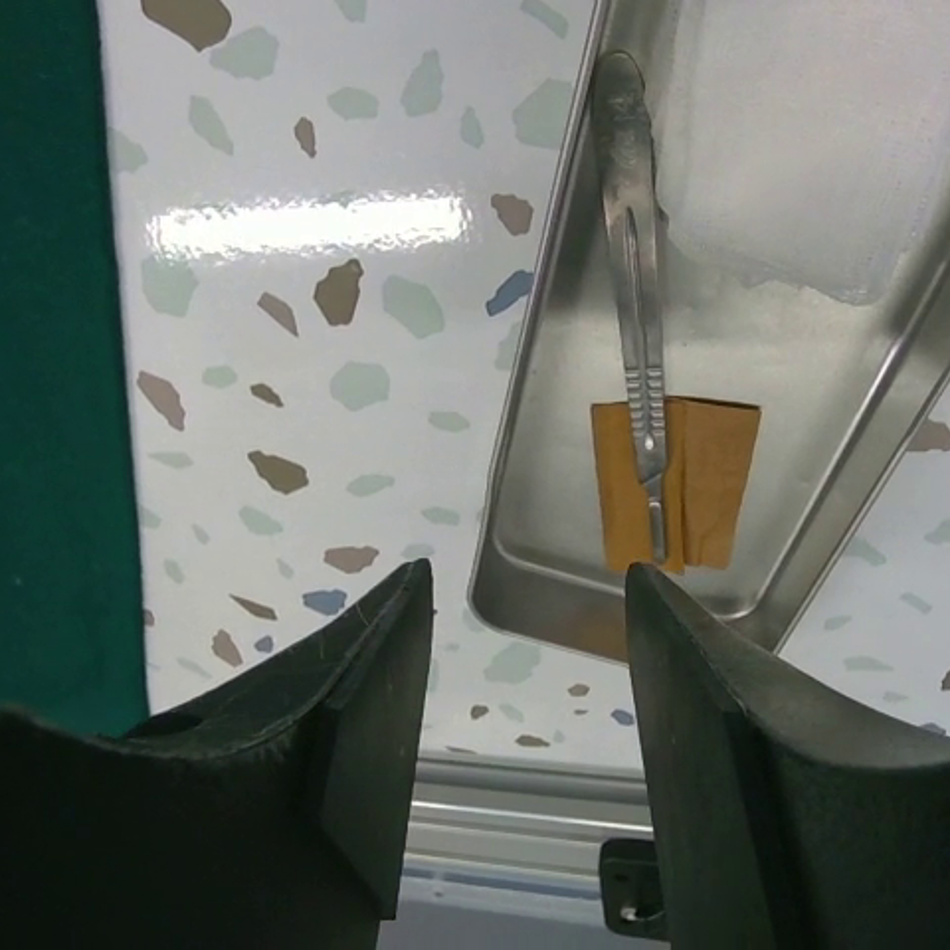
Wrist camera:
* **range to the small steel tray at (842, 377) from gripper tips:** 4 in.
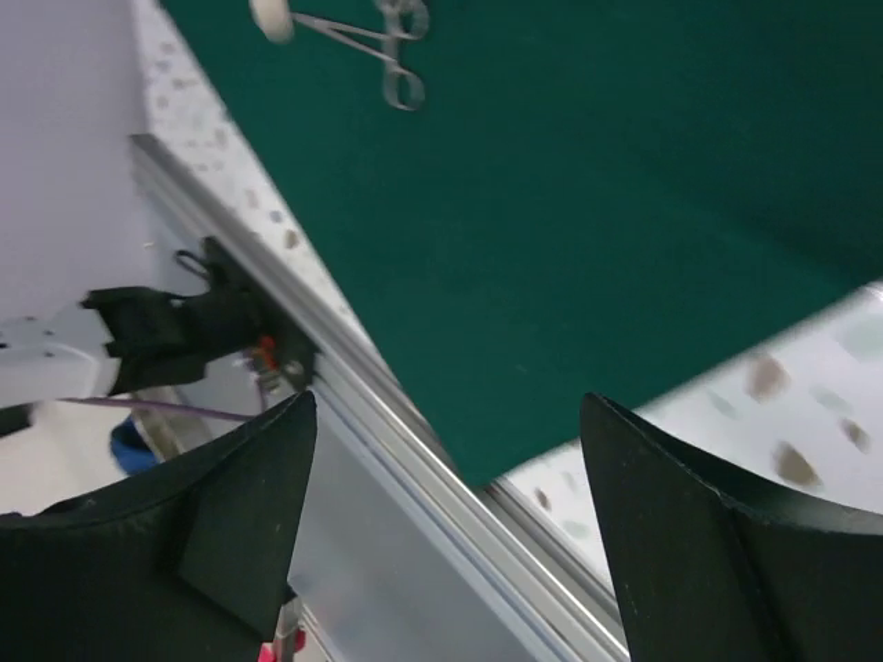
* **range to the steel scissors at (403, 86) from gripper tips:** 9 in.
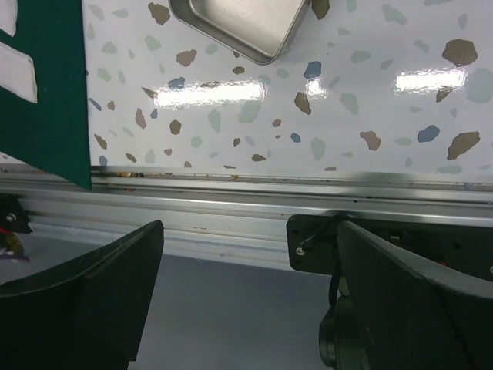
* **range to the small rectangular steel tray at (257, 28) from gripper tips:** 6 in.
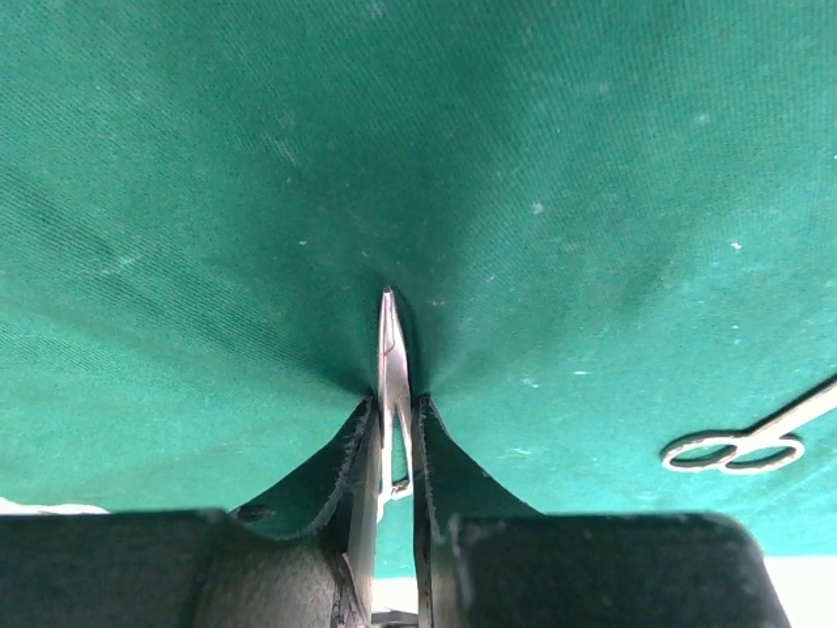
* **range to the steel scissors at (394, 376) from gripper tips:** 1 in.
